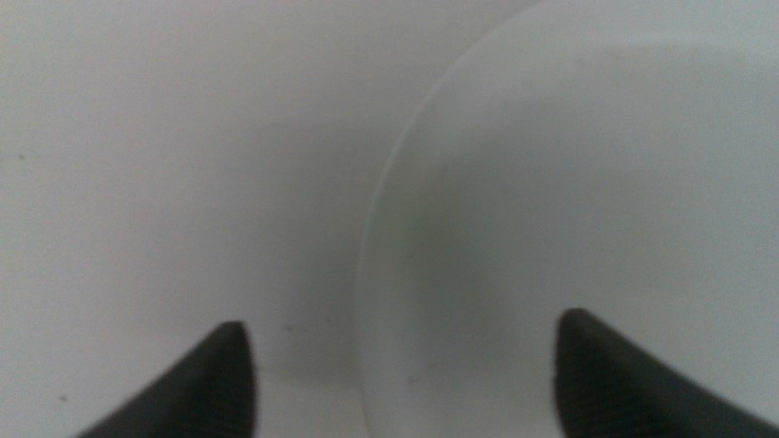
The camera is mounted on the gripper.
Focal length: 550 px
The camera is 148 millimetres above the table.
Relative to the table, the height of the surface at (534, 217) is 0 millimetres.
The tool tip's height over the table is 28 millimetres.
